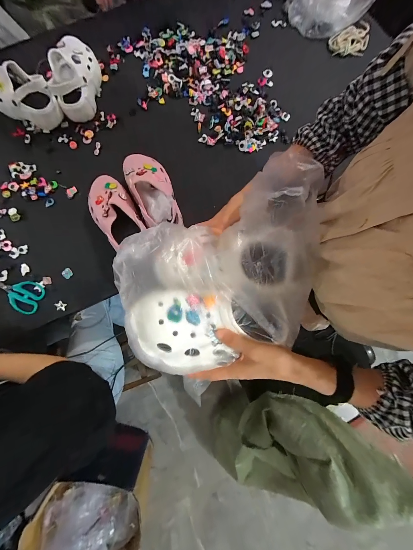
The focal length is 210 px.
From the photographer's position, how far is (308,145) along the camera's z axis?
0.35 metres

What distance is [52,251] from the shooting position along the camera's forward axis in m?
0.61

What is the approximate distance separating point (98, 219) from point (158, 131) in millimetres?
357

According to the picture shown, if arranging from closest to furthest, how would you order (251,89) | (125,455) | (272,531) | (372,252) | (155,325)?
(372,252), (155,325), (251,89), (125,455), (272,531)

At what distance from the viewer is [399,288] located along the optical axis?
0.20 meters

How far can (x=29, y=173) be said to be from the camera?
0.65m

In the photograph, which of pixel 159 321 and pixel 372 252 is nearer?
pixel 372 252

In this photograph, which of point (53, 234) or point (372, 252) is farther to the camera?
point (53, 234)

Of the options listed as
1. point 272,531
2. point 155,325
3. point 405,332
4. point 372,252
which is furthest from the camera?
point 272,531

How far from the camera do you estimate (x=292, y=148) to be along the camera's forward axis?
36.9 centimetres

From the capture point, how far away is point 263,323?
30.8cm

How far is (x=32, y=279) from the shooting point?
586 mm

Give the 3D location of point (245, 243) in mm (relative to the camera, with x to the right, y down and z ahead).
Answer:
(64, -52, 351)

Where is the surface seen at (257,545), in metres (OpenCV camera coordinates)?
(0.255, 1.358, 1.074)

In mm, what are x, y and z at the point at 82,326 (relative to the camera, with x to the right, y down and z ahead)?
(-442, 184, 764)

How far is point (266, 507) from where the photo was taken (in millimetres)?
1102

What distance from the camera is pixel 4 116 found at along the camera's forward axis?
0.67 m

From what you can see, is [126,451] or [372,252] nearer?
[372,252]

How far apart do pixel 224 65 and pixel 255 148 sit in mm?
330

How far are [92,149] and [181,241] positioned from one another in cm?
59.5

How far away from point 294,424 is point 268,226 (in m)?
0.62

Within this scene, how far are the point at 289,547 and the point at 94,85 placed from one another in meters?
2.10

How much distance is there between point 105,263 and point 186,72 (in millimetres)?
677
